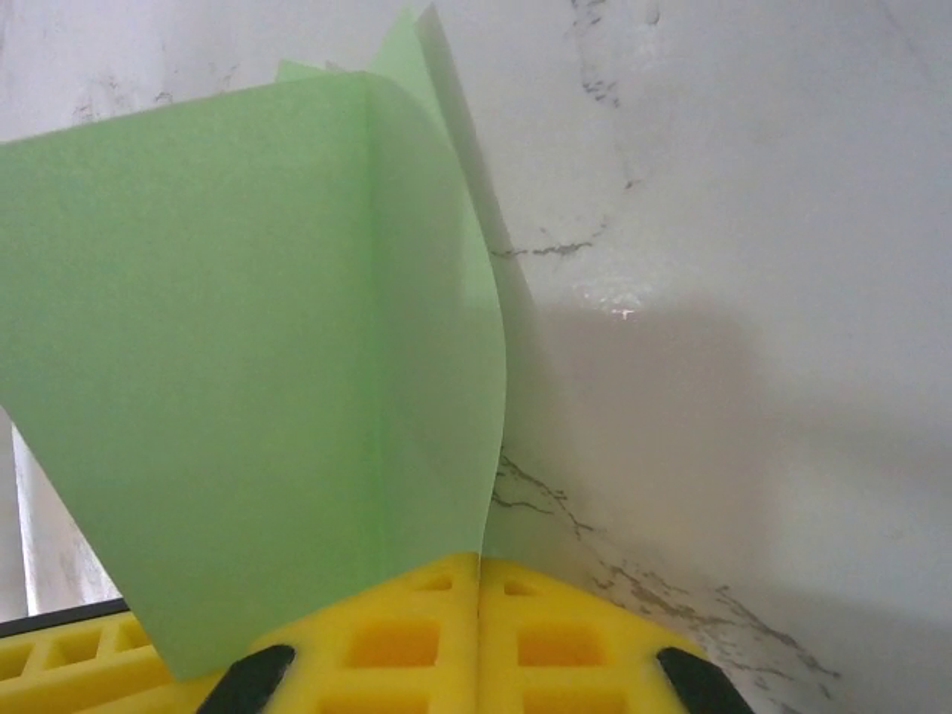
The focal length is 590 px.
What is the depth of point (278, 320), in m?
0.102
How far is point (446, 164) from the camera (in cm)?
10.1
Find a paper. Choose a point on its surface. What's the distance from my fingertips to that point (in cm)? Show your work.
Where the fingertips would meet: pixel (479, 587), depth ~ 9.3 cm
Paper: pixel (253, 371), depth ~ 9.9 cm
Forward = object depth - fingertip depth = 9.9 - 9.3 = 0.6 cm
Right of the fingertips ~ -3.8 cm
Down from the fingertips ~ -3.4 cm
Distance = sqrt(forward**2 + right**2 + down**2) = sqrt(0.6**2 + (-3.8)**2 + (-3.4)**2) = 5.1 cm
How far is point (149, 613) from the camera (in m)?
0.099
